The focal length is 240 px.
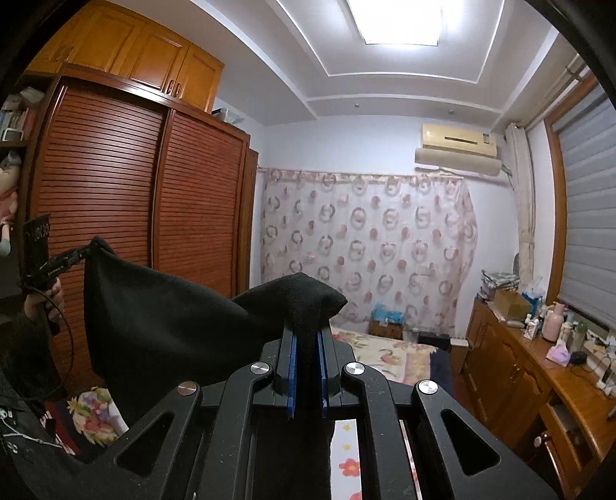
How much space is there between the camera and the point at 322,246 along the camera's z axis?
242.2 centimetres

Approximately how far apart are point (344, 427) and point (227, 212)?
1.40m

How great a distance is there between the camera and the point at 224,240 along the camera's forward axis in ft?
4.98

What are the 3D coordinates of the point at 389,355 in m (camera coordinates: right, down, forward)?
(0.489, 0.577, 1.338)

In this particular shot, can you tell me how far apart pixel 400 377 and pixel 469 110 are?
7.394ft

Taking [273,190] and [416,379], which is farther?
[273,190]

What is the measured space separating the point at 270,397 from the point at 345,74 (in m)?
2.06

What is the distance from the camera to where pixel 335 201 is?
2317 mm

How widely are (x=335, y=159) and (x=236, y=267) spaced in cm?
146.6

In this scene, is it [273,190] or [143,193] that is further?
[273,190]

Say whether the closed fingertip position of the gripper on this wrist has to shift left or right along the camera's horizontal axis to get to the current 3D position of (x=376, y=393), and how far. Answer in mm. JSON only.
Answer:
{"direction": "right", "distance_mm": 20}

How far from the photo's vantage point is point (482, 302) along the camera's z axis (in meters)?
1.70

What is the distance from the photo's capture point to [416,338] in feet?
6.58

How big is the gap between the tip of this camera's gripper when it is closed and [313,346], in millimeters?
30

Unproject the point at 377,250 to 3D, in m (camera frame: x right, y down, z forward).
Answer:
(0.650, -0.116, 2.229)

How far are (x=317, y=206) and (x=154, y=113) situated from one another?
1.81 metres

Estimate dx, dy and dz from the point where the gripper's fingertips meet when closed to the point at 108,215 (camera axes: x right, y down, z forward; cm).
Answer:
(-83.9, -23.2, 59.0)

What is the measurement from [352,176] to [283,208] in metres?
0.80

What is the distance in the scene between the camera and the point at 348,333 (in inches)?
64.95

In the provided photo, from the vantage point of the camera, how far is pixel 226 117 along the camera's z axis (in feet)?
4.10

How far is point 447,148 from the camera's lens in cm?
174.3

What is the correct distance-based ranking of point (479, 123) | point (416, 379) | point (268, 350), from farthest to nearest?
1. point (479, 123)
2. point (416, 379)
3. point (268, 350)

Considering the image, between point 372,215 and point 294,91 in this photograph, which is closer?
point 294,91

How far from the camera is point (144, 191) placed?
871 millimetres

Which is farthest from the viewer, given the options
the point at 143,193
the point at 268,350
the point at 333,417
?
the point at 143,193

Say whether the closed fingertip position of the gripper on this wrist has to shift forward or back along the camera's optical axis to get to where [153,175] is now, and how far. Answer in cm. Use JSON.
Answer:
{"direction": "forward", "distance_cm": 76.3}

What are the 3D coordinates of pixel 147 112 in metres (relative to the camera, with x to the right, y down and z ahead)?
(-0.741, -0.686, 0.736)
